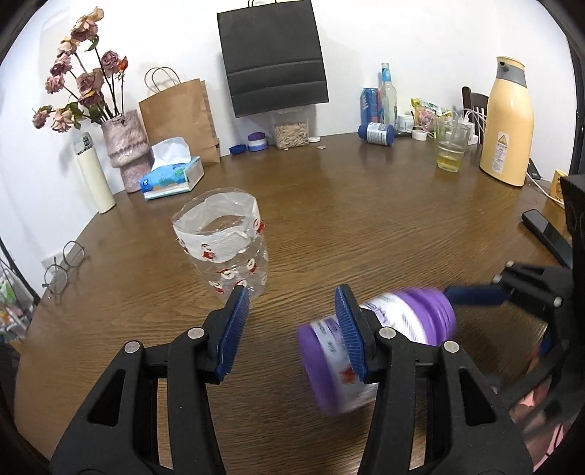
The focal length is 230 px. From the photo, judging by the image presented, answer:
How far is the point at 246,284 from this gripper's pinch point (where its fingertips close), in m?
0.07

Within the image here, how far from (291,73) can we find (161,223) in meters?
0.47

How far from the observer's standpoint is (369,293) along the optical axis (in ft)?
0.65

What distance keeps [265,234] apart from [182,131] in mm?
476

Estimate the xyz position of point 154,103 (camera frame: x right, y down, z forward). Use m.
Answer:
(-0.397, -0.376, 0.488)

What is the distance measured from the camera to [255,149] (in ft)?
2.13

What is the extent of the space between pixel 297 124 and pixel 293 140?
0.158 feet

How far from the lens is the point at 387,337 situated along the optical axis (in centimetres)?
7.2

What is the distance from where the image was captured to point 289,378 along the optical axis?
0.14 meters

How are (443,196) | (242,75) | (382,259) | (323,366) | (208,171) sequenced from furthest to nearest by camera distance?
1. (208,171)
2. (242,75)
3. (443,196)
4. (382,259)
5. (323,366)

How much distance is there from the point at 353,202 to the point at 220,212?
21.3cm

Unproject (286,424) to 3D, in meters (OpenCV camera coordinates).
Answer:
(-0.003, 0.132, 0.113)

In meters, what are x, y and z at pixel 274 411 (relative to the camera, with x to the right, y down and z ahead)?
(-0.012, 0.127, 0.122)

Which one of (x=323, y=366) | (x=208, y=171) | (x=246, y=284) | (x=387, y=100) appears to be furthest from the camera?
(x=387, y=100)

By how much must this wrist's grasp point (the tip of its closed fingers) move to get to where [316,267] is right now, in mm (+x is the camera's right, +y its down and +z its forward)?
(27, 2, 105)

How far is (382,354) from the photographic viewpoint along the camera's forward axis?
0.07 metres

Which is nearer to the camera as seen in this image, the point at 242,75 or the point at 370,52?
the point at 242,75

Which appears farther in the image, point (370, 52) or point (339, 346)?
point (370, 52)

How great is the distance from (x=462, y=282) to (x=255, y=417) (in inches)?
9.01

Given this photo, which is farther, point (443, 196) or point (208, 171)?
point (208, 171)

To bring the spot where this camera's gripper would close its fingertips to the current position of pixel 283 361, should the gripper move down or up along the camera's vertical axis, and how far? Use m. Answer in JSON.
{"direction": "down", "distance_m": 0.066}

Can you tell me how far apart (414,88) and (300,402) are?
1003 millimetres

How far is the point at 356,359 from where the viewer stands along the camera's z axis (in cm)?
7.2

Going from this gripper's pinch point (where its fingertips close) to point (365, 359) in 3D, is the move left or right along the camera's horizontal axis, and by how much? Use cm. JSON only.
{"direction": "right", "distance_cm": 2.6}

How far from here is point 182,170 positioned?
432mm

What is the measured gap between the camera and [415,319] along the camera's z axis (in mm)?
98

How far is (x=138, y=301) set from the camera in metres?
0.22
